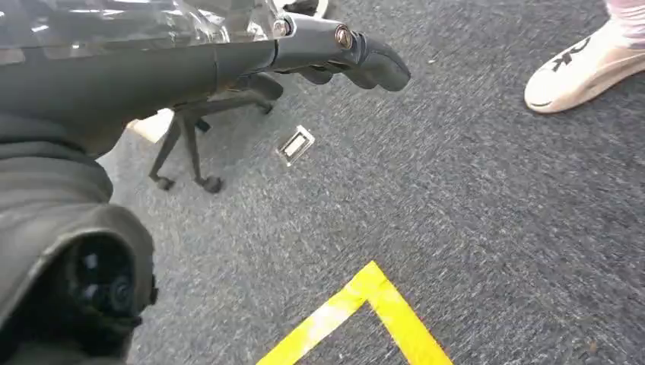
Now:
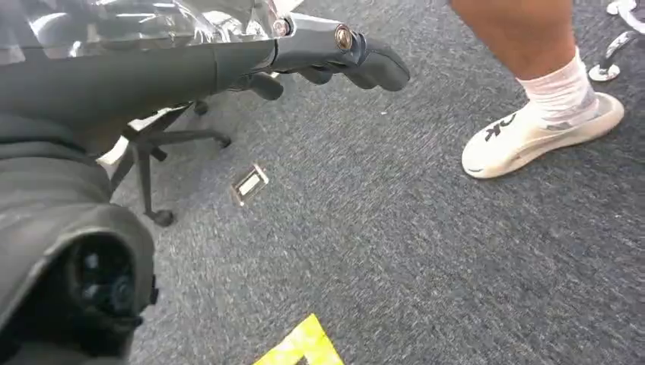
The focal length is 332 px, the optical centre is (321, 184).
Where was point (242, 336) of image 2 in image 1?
[301, 286]
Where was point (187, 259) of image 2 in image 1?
[239, 221]
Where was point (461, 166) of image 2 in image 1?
[524, 103]
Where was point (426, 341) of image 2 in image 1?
[497, 278]
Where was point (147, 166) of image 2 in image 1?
[194, 137]
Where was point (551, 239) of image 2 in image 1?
[636, 166]
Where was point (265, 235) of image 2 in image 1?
[315, 191]
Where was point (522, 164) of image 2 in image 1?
[597, 92]
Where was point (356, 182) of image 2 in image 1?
[407, 131]
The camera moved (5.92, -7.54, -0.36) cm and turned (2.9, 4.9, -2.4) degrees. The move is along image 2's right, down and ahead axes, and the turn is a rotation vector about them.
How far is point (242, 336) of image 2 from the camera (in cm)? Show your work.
In image 1: (301, 286)
Lens distortion: small
Corrected for the turn = (301, 286) rotated by (-2.9, -4.9, 2.4) degrees = (267, 304)
Shift in y = 304 − 336 = -32 px
Pixels from centre = 304 − 184 = 120 px
Depth = (focal length × move down − pixels from centre × move ahead) / shift = (332 × (-7.54) − 120 × (-0.36)) / (-32) = (-2503.28 − (-43.2)) / (-32) = -2460.08 / (-32) = 76.9 cm
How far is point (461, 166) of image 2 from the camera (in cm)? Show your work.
In image 1: (524, 103)
Lens distortion: small
Corrected for the turn = (524, 103) rotated by (-2.9, -4.9, 2.4) degrees = (488, 131)
Shift in y = 131 − 166 = -35 px
Pixels from centre = 131 − 184 = -53 px
Depth = (focal length × move down − pixels from centre × move ahead) / shift = (332 × (-7.54) − (-53) × (-0.36)) / (-35) = (-2503.28 − 19.08) / (-35) = -2522.36 / (-35) = 72.1 cm
